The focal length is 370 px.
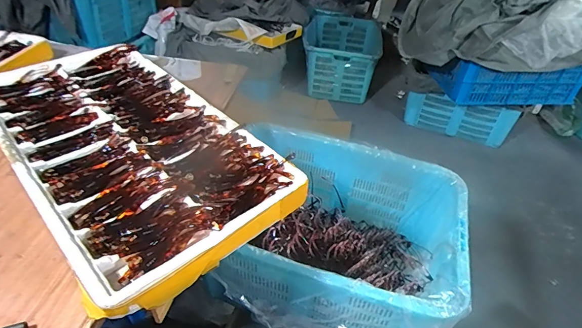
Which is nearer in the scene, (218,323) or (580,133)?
(218,323)

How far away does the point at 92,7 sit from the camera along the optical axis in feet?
6.01

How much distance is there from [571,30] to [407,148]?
0.98 metres

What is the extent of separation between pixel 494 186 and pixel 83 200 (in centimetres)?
196.9

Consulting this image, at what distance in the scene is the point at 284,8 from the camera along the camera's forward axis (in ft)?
7.89

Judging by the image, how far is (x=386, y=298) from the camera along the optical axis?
723 millimetres

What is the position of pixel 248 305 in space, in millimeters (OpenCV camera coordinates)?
(-97, 329, 857)

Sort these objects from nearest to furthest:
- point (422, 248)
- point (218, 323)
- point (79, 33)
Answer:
point (422, 248)
point (218, 323)
point (79, 33)

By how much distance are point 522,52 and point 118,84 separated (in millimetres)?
1624

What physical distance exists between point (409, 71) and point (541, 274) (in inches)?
52.53

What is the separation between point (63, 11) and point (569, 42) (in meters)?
2.24

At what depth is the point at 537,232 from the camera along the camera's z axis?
5.392ft

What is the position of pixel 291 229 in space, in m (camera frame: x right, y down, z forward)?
(0.003, 0.168, 0.950)

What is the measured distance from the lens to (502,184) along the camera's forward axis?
1975 millimetres

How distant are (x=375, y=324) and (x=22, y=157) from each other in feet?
2.50

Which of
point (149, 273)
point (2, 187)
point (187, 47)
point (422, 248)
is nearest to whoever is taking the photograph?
point (149, 273)

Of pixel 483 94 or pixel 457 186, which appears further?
pixel 483 94

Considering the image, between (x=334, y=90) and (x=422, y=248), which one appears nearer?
(x=422, y=248)

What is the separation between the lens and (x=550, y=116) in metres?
2.39

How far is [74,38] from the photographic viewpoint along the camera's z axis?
1815 millimetres

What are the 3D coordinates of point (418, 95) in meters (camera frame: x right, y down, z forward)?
(0.757, -0.403, 2.178)

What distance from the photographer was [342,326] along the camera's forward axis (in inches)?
32.52

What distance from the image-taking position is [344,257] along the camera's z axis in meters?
0.89
